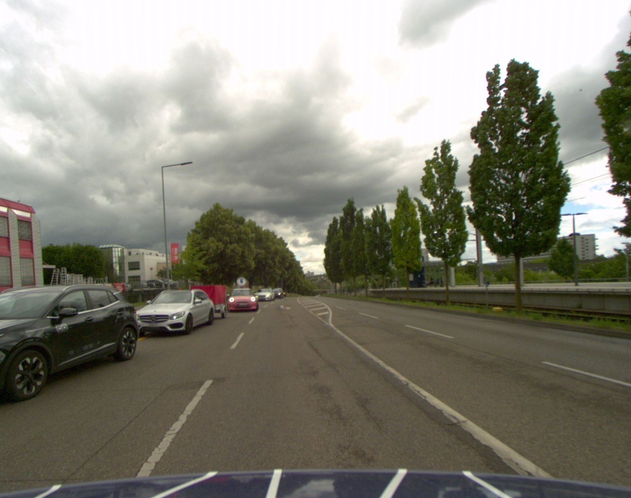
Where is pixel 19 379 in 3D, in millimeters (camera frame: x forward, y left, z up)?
(4518, 4087, -1782)

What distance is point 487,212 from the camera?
15.2m

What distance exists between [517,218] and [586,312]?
632 centimetres

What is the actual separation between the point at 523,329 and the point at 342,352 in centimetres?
662

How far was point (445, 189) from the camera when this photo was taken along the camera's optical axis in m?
20.7

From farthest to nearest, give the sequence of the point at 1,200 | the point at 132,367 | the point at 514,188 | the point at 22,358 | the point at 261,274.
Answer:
1. the point at 261,274
2. the point at 1,200
3. the point at 514,188
4. the point at 132,367
5. the point at 22,358

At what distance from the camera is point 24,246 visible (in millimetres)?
25299

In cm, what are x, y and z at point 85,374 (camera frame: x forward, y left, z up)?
(660, 454, -246)

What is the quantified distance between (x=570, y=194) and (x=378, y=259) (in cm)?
1876

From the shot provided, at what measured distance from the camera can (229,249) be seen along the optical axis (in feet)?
132

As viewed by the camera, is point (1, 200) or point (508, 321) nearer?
point (508, 321)

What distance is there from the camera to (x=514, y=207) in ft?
48.1

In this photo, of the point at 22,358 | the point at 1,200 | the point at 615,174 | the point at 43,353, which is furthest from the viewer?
the point at 1,200

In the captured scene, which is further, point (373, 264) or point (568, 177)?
point (373, 264)

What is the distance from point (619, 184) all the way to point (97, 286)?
3771 cm

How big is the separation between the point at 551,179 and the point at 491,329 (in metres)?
6.33

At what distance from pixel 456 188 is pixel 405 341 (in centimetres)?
1329

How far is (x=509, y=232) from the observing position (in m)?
14.5

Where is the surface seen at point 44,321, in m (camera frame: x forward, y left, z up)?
(5.23, 4.22, -1.12)

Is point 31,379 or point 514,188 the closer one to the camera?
point 31,379

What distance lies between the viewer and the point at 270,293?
39.2 m

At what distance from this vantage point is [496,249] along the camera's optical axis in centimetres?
1506

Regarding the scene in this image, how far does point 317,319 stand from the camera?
627 inches
